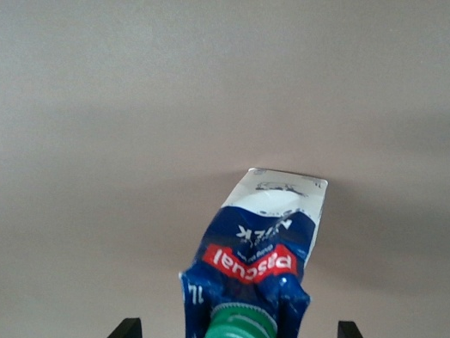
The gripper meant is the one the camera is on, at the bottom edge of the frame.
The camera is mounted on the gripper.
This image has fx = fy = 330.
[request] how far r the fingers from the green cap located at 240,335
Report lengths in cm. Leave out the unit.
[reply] 3.4
